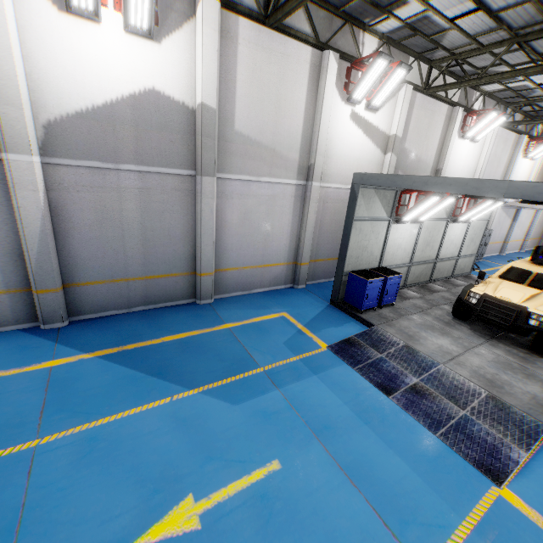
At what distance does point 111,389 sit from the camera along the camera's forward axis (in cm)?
530

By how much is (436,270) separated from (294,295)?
7.32 meters

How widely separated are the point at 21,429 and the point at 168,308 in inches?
175

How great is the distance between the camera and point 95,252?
7.11m

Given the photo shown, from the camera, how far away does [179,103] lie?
6.98m

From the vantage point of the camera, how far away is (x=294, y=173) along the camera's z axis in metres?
9.44

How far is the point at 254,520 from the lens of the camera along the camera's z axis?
350 centimetres

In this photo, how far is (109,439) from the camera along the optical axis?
171 inches

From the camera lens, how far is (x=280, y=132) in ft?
28.5

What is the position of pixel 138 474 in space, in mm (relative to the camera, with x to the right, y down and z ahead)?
(-1902, 2910, 3889)

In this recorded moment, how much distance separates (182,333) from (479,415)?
6874 mm

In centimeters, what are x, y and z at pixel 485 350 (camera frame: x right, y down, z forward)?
(591, 219, 749)

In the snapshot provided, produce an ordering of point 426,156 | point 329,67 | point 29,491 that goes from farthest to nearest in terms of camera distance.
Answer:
point 426,156
point 329,67
point 29,491

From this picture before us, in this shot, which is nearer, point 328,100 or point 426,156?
point 328,100

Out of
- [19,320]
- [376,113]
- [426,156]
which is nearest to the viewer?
[19,320]

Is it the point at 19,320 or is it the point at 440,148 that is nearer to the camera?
the point at 19,320

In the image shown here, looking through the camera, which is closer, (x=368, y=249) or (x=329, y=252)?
(x=368, y=249)

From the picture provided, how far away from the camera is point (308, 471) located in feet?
13.6

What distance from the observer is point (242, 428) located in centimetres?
475

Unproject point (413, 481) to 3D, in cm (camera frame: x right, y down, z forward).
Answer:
(218, 321, 416)

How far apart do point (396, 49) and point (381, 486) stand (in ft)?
43.2

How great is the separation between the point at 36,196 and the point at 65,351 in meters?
3.52

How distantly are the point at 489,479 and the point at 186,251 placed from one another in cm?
828
